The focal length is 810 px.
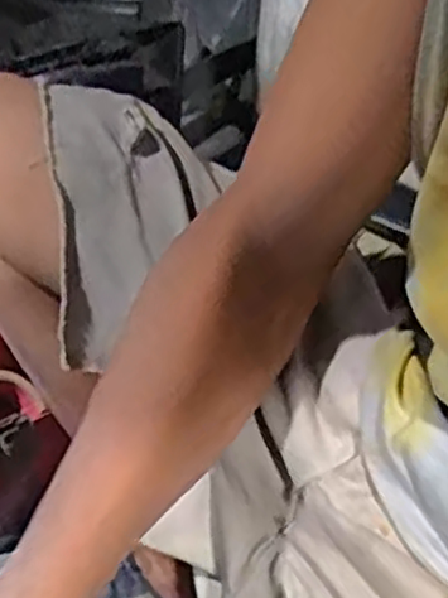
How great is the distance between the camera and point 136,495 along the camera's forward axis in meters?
0.38

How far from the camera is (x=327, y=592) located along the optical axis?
40.9 cm

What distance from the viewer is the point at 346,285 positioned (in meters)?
0.46

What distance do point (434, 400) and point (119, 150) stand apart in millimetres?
247

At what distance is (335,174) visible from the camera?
344 millimetres

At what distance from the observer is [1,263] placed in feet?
1.74

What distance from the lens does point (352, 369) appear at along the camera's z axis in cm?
41.8

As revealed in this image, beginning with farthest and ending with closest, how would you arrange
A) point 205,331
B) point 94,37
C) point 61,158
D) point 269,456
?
point 94,37 > point 61,158 > point 269,456 > point 205,331

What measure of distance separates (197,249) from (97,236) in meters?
0.13

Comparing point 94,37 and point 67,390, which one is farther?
point 94,37

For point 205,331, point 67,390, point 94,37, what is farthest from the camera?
point 94,37

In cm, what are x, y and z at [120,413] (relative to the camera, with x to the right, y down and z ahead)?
(-4.9, 5.4, 37.9)

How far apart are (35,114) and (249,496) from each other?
0.27m

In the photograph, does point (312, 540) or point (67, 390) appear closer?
point (312, 540)

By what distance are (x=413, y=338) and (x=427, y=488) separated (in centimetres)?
7.7

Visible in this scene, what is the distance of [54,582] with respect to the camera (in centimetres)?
35.9

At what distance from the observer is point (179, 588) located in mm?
641

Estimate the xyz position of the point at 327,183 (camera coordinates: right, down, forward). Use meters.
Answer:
(0.042, -0.046, 0.348)

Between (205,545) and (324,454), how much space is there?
0.439 feet

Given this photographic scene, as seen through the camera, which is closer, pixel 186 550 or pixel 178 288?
pixel 178 288

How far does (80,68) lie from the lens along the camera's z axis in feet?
2.55

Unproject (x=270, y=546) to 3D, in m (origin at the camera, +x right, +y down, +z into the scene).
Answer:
(0.026, 0.138, 0.445)
